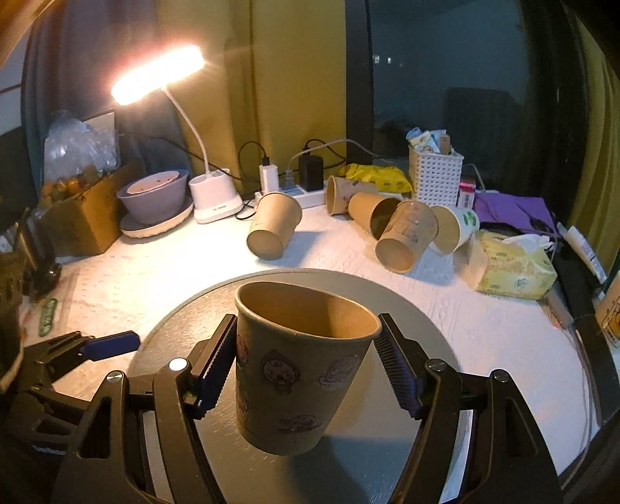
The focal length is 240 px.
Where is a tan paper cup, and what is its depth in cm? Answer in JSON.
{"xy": [278, 212], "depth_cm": 32.3}
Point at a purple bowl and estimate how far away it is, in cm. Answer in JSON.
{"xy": [160, 203], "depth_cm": 38.7}
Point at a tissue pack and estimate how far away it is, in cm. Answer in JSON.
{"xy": [500, 268], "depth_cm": 21.1}
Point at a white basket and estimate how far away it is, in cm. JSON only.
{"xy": [436, 174], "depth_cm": 39.0}
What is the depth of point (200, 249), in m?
0.36
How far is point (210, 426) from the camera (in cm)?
14.1
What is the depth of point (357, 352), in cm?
8.7
